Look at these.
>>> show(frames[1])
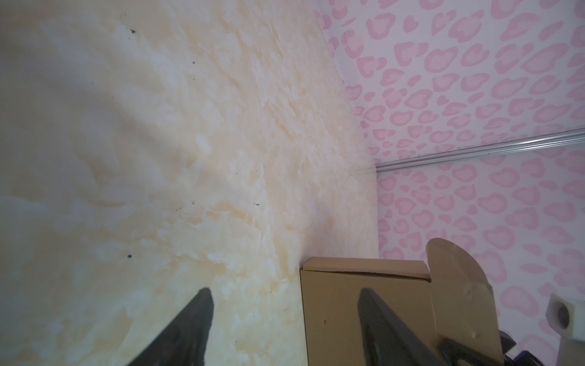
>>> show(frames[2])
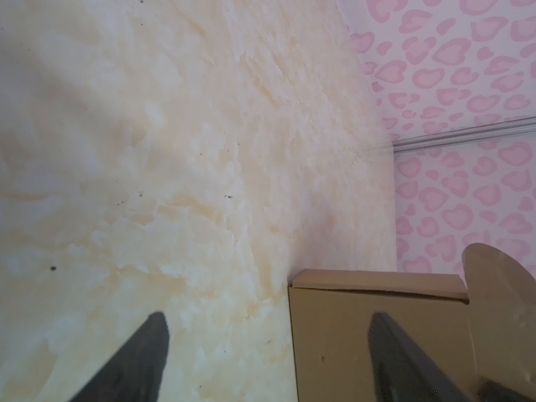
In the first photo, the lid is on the right.
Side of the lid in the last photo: right.
